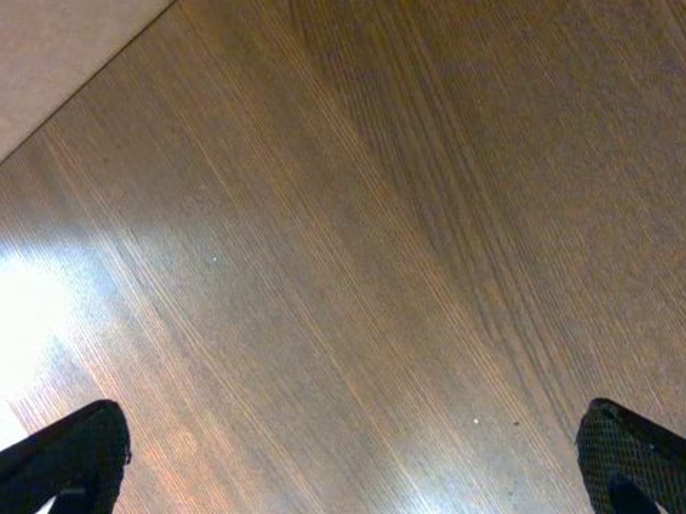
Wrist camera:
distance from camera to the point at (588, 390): 28.1 cm
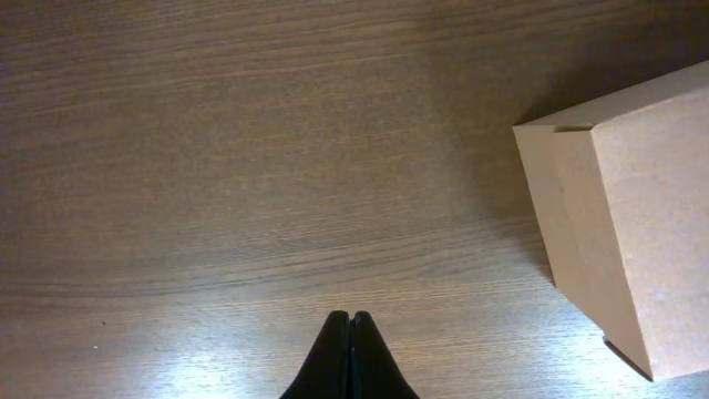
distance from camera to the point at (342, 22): 25.6 cm
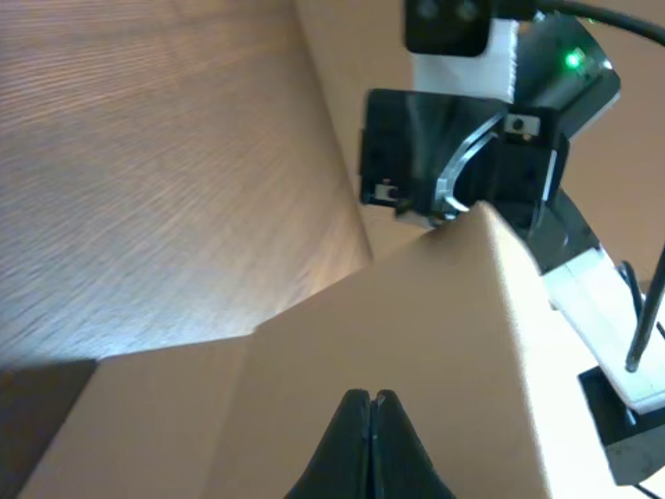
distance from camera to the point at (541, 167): 22.0 cm
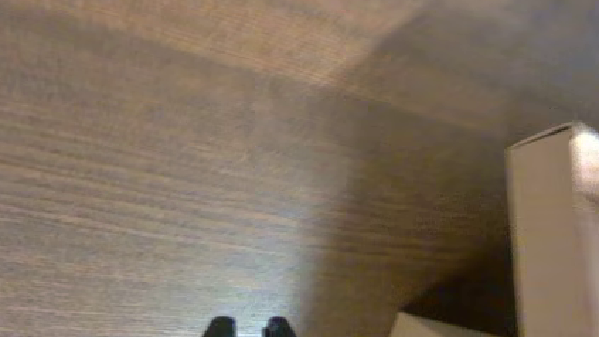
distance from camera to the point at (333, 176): 29.3 cm
